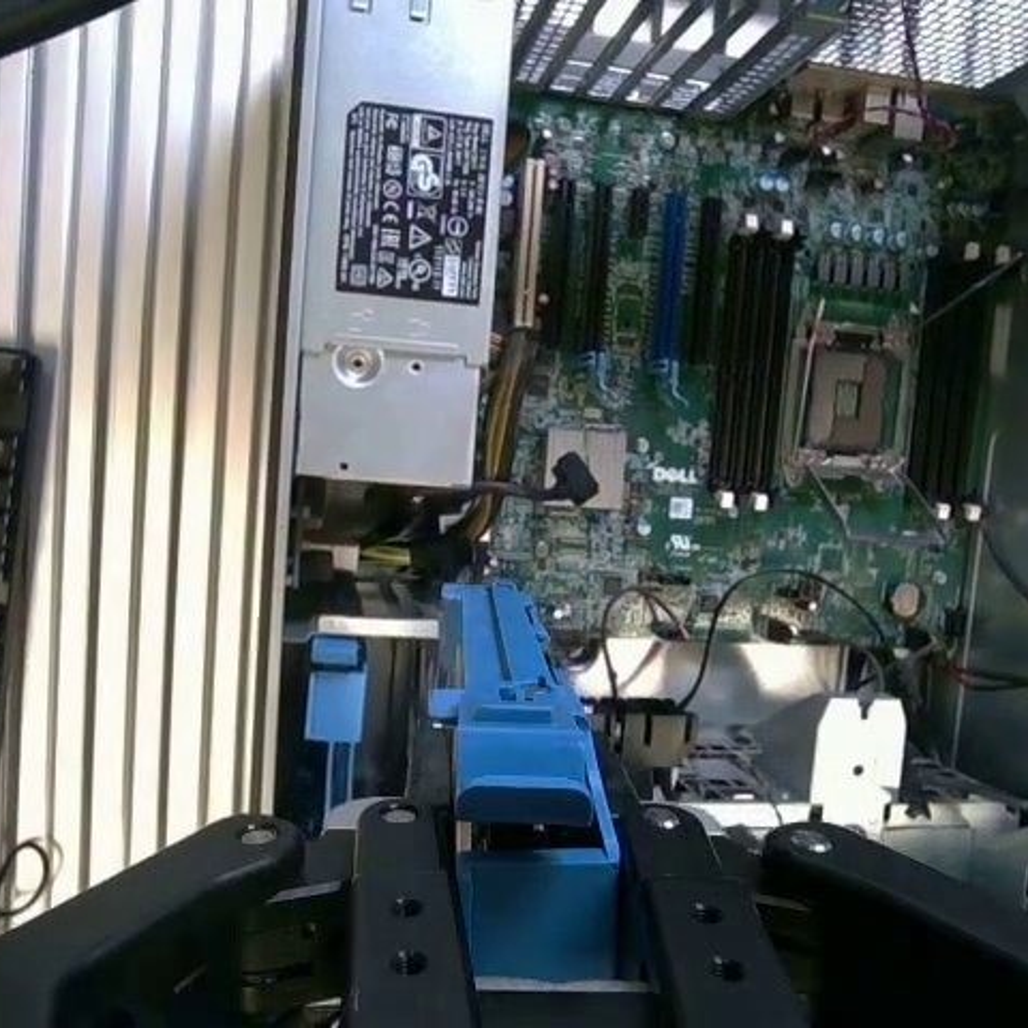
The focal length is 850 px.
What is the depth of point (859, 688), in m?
0.521
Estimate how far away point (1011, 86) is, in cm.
43.0
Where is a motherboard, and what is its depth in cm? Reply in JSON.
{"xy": [759, 365], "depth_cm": 47.2}
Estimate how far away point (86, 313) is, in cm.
44.0
